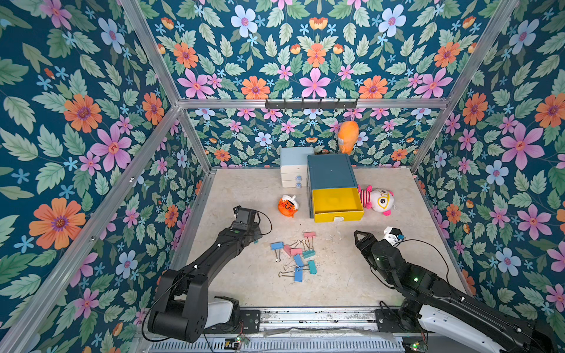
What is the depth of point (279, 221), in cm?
101.3
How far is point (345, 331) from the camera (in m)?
0.734
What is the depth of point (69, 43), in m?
0.535
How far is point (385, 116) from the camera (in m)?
1.029
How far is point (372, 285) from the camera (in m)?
0.837
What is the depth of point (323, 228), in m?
0.991
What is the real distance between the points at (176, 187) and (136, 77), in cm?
45.3
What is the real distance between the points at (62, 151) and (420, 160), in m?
1.416
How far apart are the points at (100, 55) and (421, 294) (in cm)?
107.3
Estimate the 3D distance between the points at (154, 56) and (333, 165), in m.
0.792
